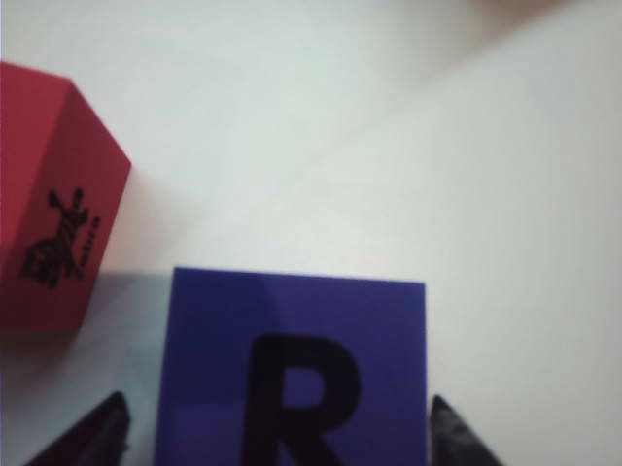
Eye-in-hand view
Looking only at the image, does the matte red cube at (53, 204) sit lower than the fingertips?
No.

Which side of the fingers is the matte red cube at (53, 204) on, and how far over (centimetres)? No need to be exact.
Left: 5 centimetres.

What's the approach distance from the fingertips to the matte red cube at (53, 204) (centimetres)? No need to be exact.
2 centimetres.

